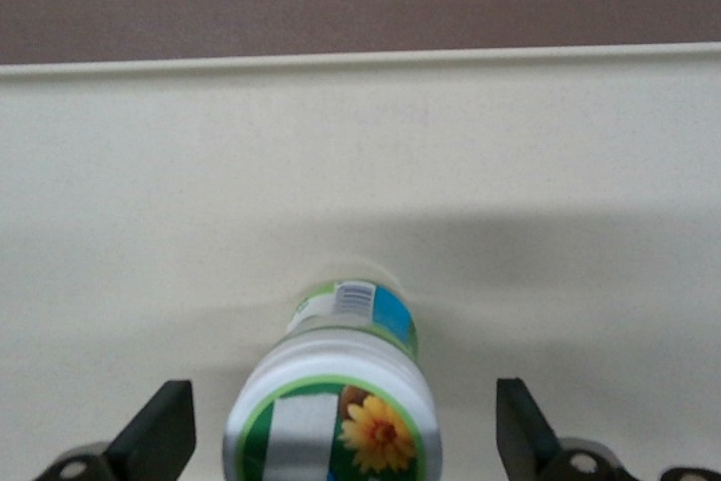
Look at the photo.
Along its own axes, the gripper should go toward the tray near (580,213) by 88 mm right and 44 mm up.
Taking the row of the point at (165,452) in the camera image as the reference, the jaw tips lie above it.
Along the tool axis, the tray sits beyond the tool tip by 53 mm.
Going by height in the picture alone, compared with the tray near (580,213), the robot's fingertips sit lower.
